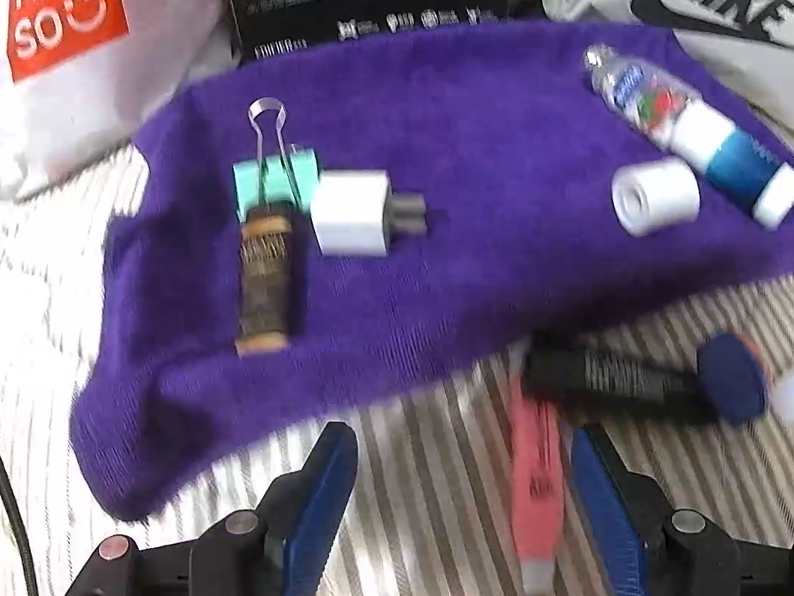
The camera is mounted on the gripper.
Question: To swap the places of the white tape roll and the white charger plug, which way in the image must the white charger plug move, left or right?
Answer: right

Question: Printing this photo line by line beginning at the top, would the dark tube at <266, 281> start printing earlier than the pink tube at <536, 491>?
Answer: yes

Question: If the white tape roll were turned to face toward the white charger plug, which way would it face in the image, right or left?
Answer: left

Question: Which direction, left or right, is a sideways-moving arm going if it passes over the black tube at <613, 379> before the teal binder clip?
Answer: left

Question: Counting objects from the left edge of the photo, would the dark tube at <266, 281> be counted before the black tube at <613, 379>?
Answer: yes

